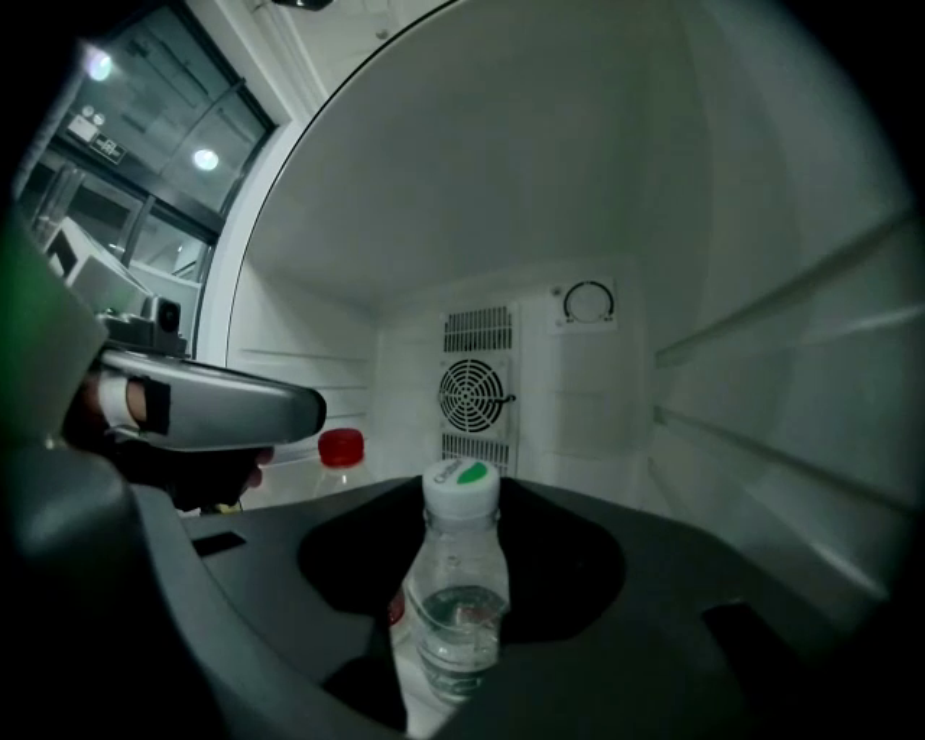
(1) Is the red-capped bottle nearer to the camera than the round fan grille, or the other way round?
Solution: red-capped bottle
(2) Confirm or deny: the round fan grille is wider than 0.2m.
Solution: no
